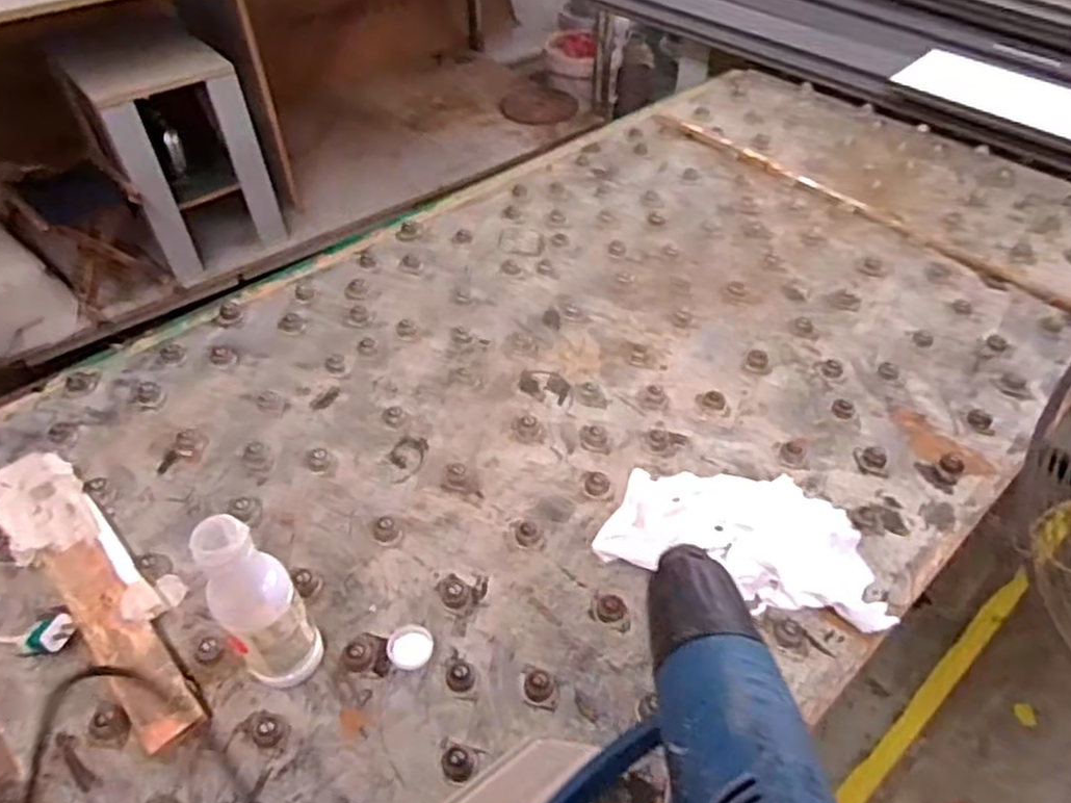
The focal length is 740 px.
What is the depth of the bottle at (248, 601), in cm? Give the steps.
Opposite edges: (202, 521), (306, 680)
Physical span ≈ 15.0 cm
Span in the image = √((306 - 202)² + (680 - 521)²) = 190 px
Distance from the camera = focal length · physical span / span in the image = 740 · 15.0 / 190 = 58.4 cm
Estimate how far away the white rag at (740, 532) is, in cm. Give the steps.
Opposite edges: (606, 520), (898, 621)
Physical span ≈ 30.1 cm
Span in the image = √((898 - 606)² + (621 - 520)²) = 309 px
Distance from the camera = focal length · physical span / span in the image = 740 · 30.1 / 309 = 72.1 cm
